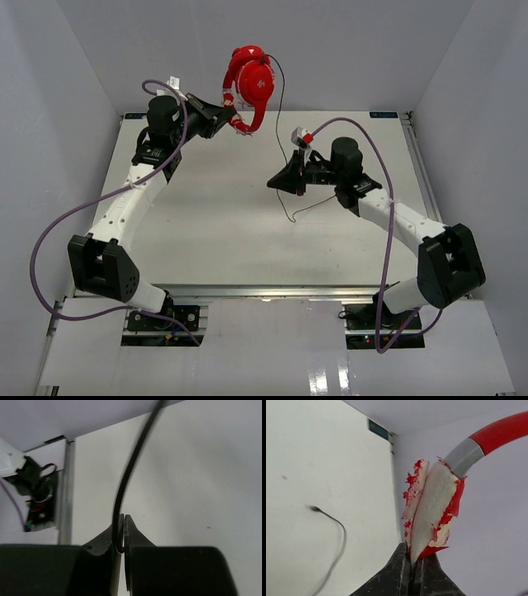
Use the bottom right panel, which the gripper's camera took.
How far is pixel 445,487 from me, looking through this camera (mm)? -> Pixel 445,487 sits about 111 mm away.
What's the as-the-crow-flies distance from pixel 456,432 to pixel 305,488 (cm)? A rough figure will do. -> Looks like 49 cm.
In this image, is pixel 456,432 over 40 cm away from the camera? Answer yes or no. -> Yes
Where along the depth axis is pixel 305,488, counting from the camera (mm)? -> Its depth is about 558 mm.
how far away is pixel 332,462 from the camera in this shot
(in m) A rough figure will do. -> Depth: 0.64 m.
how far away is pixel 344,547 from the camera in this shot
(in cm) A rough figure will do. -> 62 cm from the camera.
